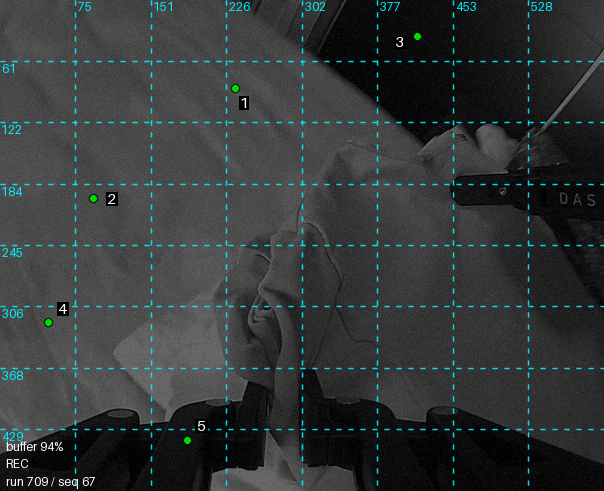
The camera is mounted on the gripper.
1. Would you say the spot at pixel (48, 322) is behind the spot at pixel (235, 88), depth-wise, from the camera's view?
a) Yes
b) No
b)
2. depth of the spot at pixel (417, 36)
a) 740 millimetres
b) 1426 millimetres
b)
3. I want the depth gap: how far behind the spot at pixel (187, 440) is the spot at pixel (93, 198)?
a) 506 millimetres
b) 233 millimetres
b)
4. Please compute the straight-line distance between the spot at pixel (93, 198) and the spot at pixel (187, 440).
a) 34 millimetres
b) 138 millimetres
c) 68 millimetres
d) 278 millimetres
d)
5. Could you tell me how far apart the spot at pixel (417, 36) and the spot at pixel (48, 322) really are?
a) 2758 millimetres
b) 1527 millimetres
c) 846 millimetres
b)
